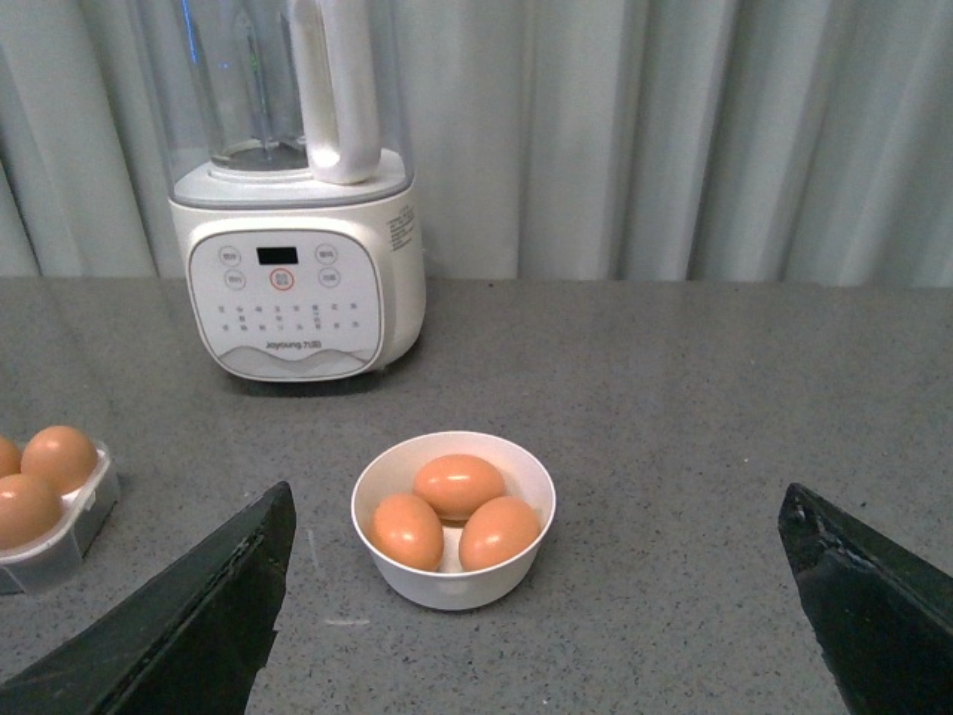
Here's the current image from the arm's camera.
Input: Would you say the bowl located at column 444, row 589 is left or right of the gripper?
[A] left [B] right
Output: [A] left
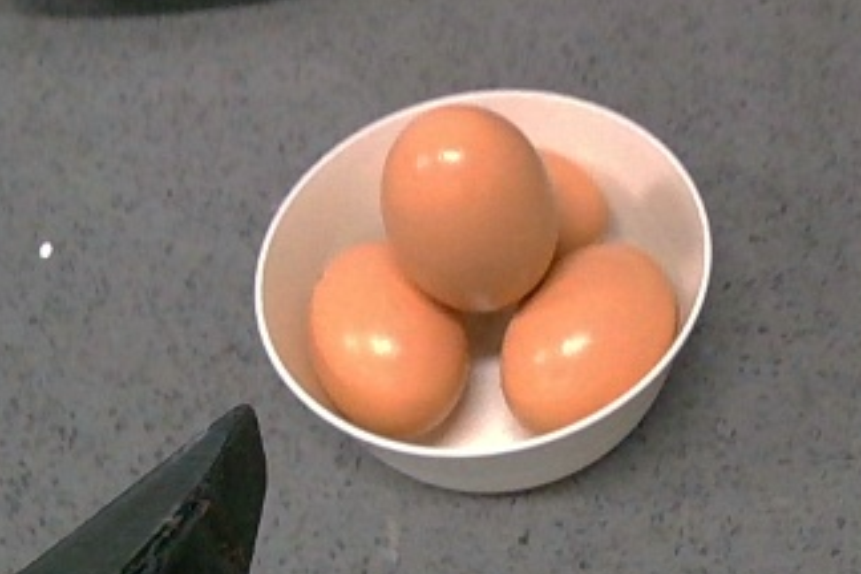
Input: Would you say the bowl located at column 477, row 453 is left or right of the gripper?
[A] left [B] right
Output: [A] left
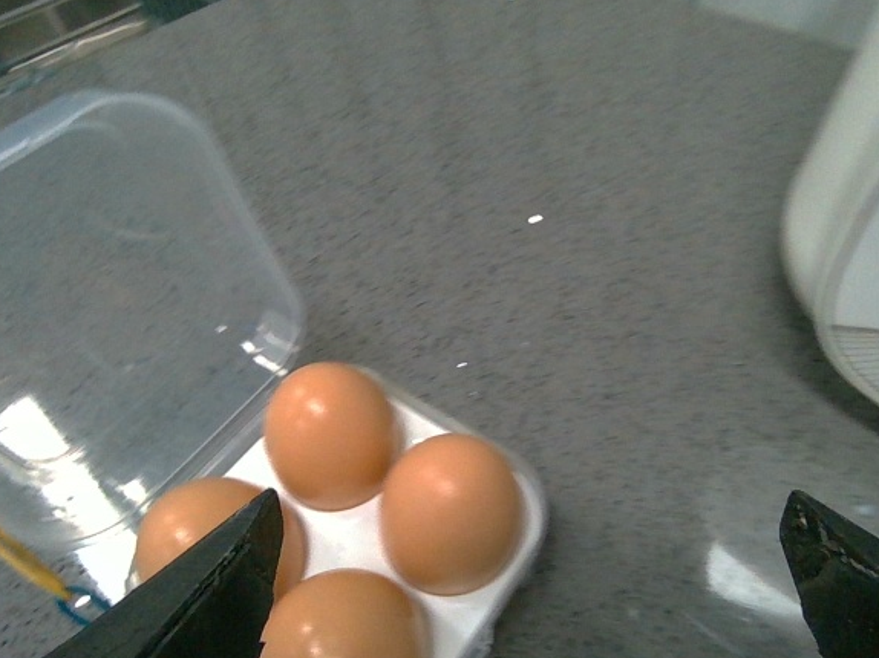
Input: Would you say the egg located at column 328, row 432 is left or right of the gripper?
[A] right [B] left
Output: [B] left
